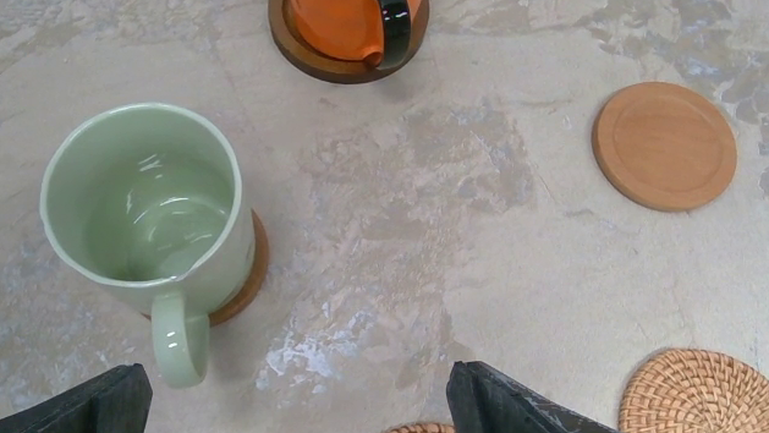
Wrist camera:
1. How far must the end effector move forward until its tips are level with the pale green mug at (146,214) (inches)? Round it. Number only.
6
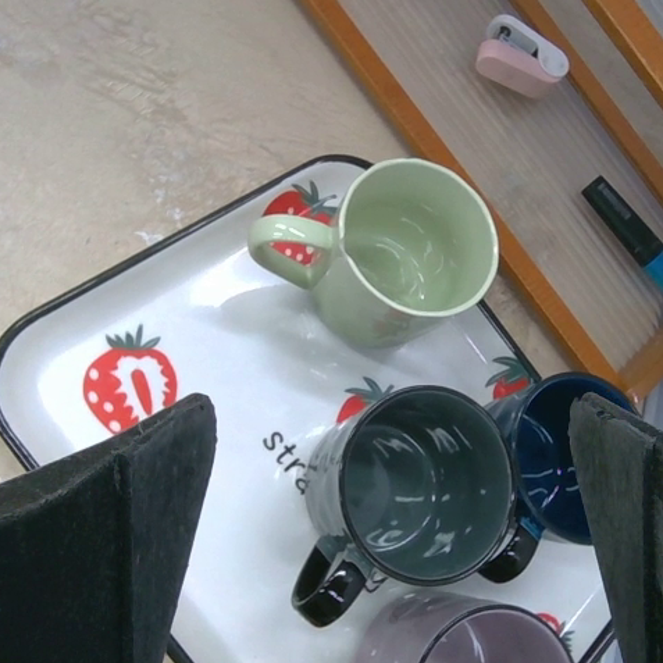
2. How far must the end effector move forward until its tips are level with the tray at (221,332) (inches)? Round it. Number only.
5
